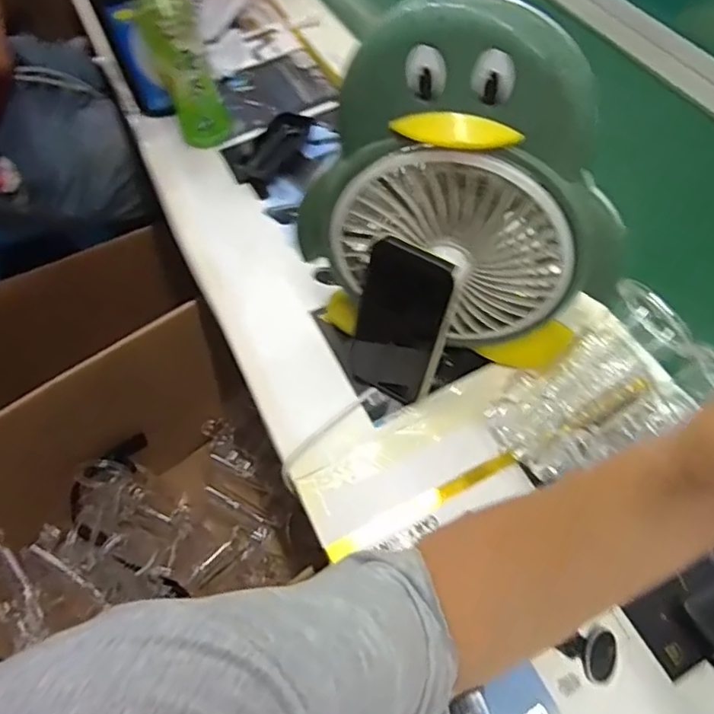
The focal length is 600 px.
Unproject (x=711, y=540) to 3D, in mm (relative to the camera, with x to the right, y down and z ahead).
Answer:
(153, 79, 253)

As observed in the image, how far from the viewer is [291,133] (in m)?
0.743

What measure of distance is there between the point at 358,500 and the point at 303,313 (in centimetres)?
20.4

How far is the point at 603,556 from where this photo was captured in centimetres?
27.4

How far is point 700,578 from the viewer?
0.417 meters

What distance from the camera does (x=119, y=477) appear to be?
842 millimetres

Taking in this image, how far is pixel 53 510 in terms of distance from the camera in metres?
0.854

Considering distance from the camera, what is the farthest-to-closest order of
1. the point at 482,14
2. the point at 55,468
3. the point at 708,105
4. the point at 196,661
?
the point at 55,468, the point at 708,105, the point at 482,14, the point at 196,661

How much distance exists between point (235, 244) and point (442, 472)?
334 mm

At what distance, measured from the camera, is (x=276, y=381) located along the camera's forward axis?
55.5cm

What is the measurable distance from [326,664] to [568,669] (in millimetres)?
230

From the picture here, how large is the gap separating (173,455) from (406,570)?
0.703m

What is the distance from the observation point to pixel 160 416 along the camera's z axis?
895mm

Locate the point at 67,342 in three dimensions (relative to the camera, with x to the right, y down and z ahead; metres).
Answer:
(-0.579, -0.029, 1.219)

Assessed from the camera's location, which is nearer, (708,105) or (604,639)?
(604,639)

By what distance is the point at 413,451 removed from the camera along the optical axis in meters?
0.513

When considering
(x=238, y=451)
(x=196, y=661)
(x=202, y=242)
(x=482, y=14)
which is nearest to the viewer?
(x=196, y=661)

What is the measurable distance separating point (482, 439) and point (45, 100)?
3.342ft

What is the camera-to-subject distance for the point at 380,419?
536mm

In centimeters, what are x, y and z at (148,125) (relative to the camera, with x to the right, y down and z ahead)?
(-26.7, -29.7, 77.2)

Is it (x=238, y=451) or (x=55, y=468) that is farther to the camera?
(x=238, y=451)

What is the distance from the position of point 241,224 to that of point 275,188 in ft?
0.236

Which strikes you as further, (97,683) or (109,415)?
(109,415)
